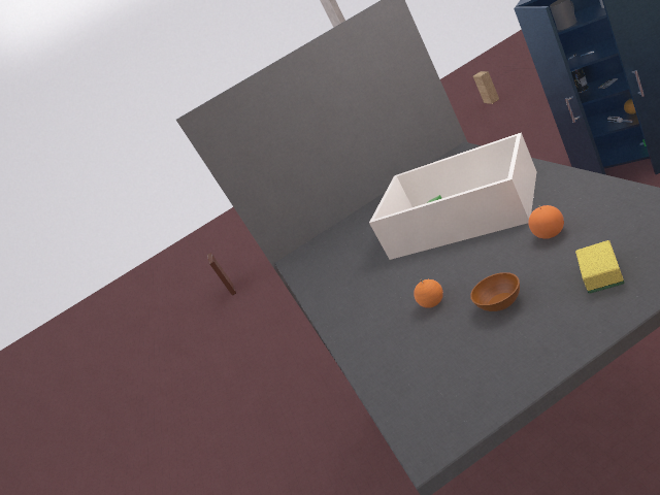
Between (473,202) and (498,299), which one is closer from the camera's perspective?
(498,299)

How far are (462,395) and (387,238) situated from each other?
1.952 feet

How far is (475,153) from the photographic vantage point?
5.163 feet

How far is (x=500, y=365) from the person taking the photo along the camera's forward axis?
3.325ft

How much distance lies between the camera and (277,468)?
2.252 metres

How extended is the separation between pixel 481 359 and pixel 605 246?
317mm

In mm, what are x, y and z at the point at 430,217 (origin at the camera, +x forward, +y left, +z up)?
(1442, -247, 75)

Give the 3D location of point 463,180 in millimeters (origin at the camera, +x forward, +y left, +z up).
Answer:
(1633, -372, 186)

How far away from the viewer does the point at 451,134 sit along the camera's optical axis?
199.6 centimetres

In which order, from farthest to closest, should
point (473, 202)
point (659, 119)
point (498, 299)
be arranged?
point (659, 119)
point (473, 202)
point (498, 299)

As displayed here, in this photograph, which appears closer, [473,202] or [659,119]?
[473,202]

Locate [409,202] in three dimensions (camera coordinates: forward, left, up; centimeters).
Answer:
(173.0, -23.5, 13.2)

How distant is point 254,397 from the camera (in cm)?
275.2

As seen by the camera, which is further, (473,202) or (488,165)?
(488,165)

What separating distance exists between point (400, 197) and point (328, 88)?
1.430 ft

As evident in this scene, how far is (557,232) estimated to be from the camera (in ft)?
4.048

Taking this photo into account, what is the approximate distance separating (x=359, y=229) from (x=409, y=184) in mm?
231

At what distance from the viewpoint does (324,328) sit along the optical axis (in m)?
1.431

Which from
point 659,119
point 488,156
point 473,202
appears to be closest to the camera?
point 473,202

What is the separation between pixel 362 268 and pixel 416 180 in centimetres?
30.7

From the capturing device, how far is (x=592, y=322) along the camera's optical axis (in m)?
0.985

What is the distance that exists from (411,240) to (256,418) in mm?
1439

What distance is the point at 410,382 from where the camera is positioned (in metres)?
1.101
